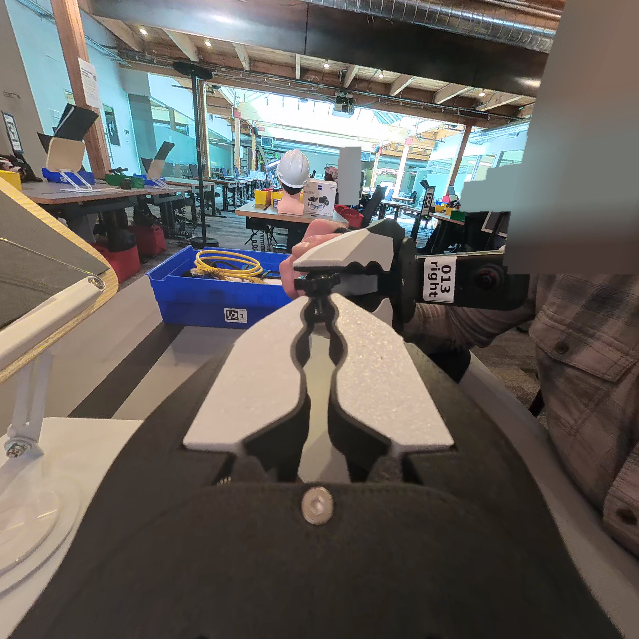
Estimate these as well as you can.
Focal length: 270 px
From the viewpoint of this shot, is the point at x=55, y=274 under 50 cm away?
Answer: Yes.
Given the point at x=592, y=446 and the point at x=62, y=282, return the one farther from the camera.
Answer: The point at x=592, y=446.
Estimate depth: the point at x=314, y=212. Give it in cm.
Answer: 205.2 cm.
Which one is closer to the lens, the point at x=149, y=264 or the point at x=377, y=284, in this image?
Answer: The point at x=377, y=284.
Tell me how far into the scene the point at x=96, y=174 sits, measured from the camera. Give it in cm.
Answer: 357.7 cm.
How long would a straight line from the point at x=96, y=174 to the point at x=314, y=212 be? Give it in cm.
Answer: 350.1 cm.
